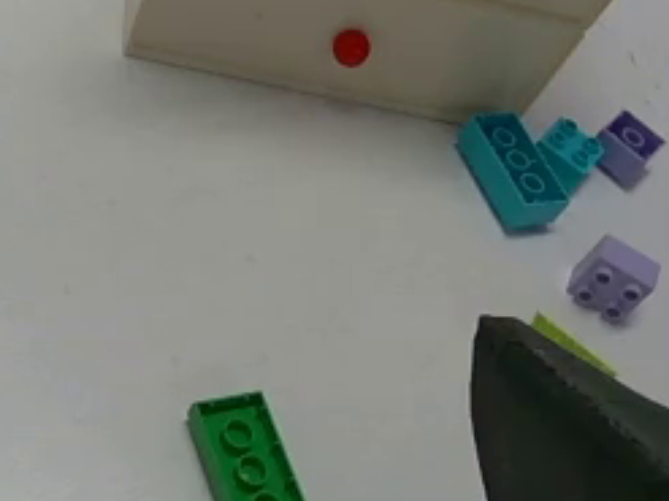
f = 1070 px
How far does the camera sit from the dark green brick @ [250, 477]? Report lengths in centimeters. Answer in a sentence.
The camera is separated from the dark green brick @ [250, 477] by 42.0 cm.
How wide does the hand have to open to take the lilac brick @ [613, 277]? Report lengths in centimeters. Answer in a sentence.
From the image, the width of the lilac brick @ [613, 277] is estimated at 3.5 cm.
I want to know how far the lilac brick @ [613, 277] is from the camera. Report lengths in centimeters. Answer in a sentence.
Looking through the camera, the lilac brick @ [613, 277] is about 52.7 cm away.
